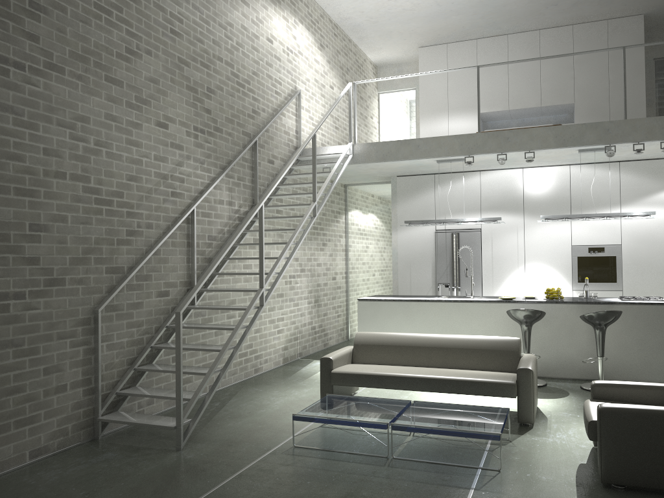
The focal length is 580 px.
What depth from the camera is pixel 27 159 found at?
4.44m

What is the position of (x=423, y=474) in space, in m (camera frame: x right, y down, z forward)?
(0.65, 1.60, 4.09)

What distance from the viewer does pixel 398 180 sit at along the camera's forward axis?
1003 cm

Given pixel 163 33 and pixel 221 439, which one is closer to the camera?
pixel 221 439

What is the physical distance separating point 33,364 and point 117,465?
40.2 inches

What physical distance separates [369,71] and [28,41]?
9.17m

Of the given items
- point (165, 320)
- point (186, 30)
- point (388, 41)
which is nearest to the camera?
point (165, 320)

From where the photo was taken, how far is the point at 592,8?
10.3 metres

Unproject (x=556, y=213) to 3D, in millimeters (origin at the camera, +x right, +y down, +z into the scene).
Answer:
(3539, -569, 9084)

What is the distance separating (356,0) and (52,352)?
7818mm

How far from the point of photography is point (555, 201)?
909 cm

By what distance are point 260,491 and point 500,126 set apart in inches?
404

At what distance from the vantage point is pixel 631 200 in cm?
870

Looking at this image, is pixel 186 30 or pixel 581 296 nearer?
pixel 186 30

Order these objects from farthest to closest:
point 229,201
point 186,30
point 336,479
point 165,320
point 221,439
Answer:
1. point 229,201
2. point 186,30
3. point 165,320
4. point 221,439
5. point 336,479

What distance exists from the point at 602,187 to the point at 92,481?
800 cm

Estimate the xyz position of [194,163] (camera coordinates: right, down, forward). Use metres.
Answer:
(-1.55, -0.96, 6.49)

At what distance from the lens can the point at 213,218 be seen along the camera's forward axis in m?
6.83

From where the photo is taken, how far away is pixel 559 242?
9.06 metres

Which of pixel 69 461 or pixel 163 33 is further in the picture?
pixel 163 33

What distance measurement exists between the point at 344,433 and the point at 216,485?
1457 mm

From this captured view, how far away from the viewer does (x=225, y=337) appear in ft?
23.0

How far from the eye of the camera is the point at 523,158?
8.47 m
